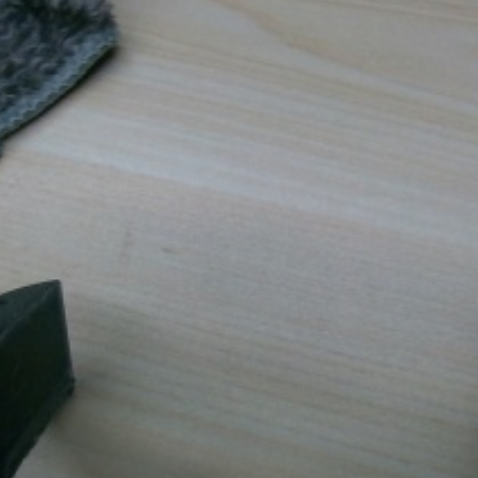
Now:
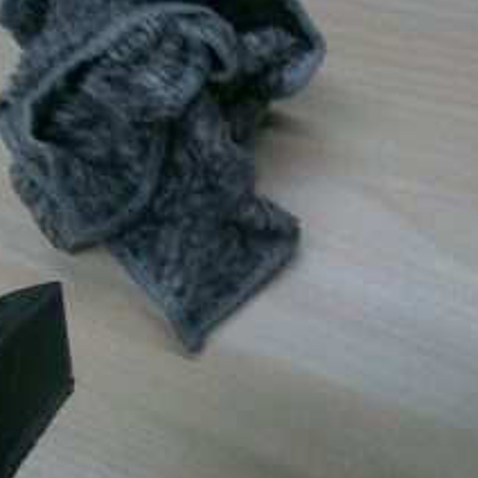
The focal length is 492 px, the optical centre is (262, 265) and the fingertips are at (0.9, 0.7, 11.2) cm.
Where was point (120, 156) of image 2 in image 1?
out of view
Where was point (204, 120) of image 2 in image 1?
out of view
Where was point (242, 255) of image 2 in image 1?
[44, 48]
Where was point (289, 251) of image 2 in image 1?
[106, 45]
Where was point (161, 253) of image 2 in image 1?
out of view
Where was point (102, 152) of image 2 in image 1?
out of view
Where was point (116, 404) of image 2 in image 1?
out of view
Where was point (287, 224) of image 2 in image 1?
[95, 7]
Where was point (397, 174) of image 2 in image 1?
out of view
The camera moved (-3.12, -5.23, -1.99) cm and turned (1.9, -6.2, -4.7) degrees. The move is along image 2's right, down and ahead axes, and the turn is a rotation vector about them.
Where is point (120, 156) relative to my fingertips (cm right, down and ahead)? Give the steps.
Match in image 1: out of view, so can't triangulate
Depth ≈ 13.8 cm
Right of the camera = (x - centre x) × depth / focal length = (120 - 262) × 13.8 / 492 = -4.0 cm
Down from the camera = (y - centre y) × depth / focal length = (156 - 265) × 13.8 / 492 = -3.1 cm
Offset = (right, down, depth) - fingertips = (-4.0, -3.1, 13.8) - (0.9, 0.7, 11.2) = (-4.9, -3.8, 2.6) cm
Between the fingers? no
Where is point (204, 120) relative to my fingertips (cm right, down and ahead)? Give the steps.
Match in image 1: out of view, so can't triangulate
Depth ≈ 14.3 cm
Right of the camera = (x - centre x) × depth / focal length = (204 - 262) × 14.3 / 492 = -1.7 cm
Down from the camera = (y - centre y) × depth / focal length = (120 - 265) × 14.3 / 492 = -4.2 cm
Offset = (right, down, depth) - fingertips = (-1.7, -4.2, 14.3) - (0.9, 0.7, 11.2) = (-2.6, -4.9, 3.1) cm
Between the fingers? no
